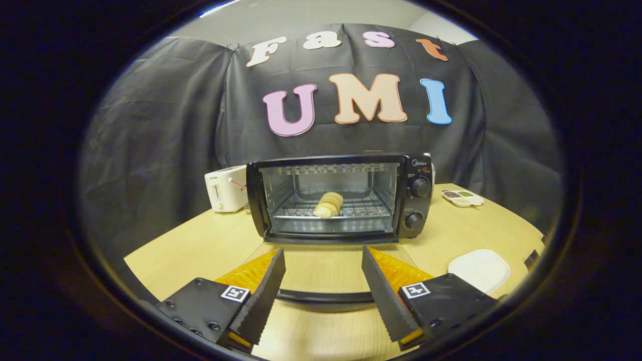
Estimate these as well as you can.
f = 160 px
So how far away from us is pixel x=258, y=113 in this picture? [m] Approx. 0.752 m
So how far away from us is the desk @ x=200, y=245 in this picture? [m] Approx. 0.316 m
What distance separates pixel x=430, y=169 from the desk @ x=200, y=245? [m] Approx. 0.569 m
From this vantage point, how far off is pixel x=392, y=188? [m] Approx. 0.303 m
which one is more distant pixel x=390, y=189 or pixel x=238, y=79 Pixel x=238, y=79
Give the depth of pixel x=394, y=165 relative to the camera. [m] Approx. 0.269 m
For my depth test, please say which of pixel x=430, y=169 and pixel x=314, y=138 is the farther object. Pixel x=314, y=138
